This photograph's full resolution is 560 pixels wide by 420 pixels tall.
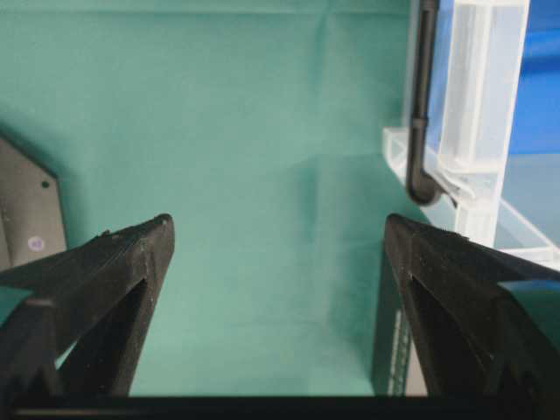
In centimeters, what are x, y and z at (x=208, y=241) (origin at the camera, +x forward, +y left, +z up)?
(42.5, 4.7, -2.7)

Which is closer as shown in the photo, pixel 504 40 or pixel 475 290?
pixel 475 290

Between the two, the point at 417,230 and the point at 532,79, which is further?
the point at 532,79

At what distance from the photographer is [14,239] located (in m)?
0.395

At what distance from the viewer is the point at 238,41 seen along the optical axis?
0.372 metres

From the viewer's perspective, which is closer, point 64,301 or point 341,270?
point 64,301

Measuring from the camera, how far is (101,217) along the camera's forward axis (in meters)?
0.409

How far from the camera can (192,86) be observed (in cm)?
38.0

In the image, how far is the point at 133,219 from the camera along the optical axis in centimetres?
41.2

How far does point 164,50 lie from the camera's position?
14.55 inches

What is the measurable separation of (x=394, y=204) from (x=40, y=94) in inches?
10.44

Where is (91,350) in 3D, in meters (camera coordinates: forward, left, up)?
(0.131, 0.042, -0.034)

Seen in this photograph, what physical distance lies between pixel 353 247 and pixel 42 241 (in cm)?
23.2

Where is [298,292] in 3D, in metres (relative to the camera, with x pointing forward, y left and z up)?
(0.449, -0.022, -0.070)

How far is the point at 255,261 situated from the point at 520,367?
13.78 inches

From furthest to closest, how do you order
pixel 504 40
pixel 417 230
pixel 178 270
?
pixel 178 270, pixel 504 40, pixel 417 230

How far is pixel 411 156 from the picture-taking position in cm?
31.1

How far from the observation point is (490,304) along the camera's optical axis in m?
0.096

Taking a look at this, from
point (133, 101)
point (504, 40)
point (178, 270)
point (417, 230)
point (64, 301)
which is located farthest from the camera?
point (178, 270)

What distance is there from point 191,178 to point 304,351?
180 mm

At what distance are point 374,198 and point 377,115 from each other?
0.063 metres

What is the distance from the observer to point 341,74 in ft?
1.269

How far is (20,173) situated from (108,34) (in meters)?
0.111
